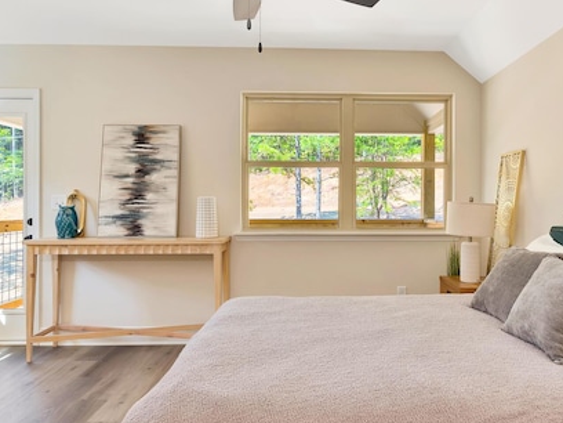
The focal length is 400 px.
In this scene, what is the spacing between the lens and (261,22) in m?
3.05

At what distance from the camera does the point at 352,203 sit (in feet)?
12.0

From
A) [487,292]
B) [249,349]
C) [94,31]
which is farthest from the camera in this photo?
[94,31]

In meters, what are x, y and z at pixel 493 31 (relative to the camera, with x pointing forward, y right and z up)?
(2.73, 1.55, 1.31)

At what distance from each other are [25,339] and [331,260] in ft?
8.86

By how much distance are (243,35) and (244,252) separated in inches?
72.0

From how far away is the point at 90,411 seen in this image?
2.56 meters

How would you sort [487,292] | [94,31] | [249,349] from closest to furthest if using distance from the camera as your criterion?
[249,349], [487,292], [94,31]

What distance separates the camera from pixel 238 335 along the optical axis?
5.61 feet

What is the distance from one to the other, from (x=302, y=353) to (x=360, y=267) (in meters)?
2.13

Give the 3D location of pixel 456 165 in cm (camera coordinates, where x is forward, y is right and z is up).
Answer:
(348, 160, 42)

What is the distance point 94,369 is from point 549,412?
3.06 m

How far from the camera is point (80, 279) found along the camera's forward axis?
3729 mm

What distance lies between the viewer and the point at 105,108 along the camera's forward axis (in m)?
3.69

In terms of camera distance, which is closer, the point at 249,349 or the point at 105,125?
the point at 249,349

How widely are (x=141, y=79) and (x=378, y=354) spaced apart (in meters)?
3.18

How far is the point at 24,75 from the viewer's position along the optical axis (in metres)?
3.72

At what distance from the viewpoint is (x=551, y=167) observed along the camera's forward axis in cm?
235

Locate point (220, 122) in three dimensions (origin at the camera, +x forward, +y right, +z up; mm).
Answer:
(3627, -524, 792)

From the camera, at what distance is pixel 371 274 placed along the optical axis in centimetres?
353

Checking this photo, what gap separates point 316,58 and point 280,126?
68cm

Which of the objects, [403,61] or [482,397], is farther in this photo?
[403,61]

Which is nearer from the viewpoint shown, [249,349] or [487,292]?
[249,349]
